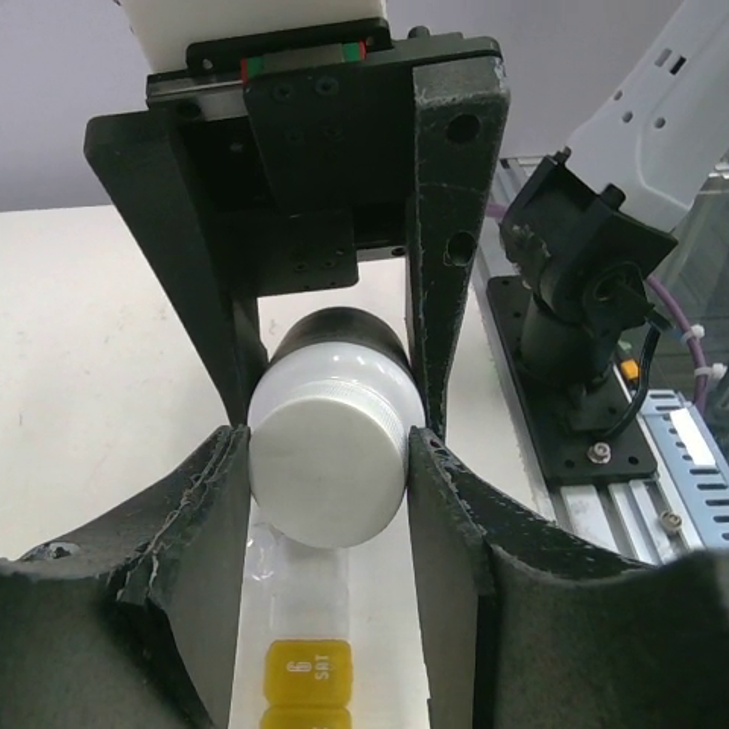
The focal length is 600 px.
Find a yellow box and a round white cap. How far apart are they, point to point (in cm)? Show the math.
Yellow box: at (307, 672), depth ~ 27.7 cm
Round white cap: at (334, 409), depth ~ 13.6 cm
Offset across the image ~ 13.3 cm
Depth offset = 27.7 - 13.6 = 14.1 cm
Straight-line distance = sqrt(offset across the image**2 + depth offset**2) = sqrt(13.3**2 + 14.1**2) = 19.4 cm
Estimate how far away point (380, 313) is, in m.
0.477
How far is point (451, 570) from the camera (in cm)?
9.4
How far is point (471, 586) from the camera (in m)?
0.080
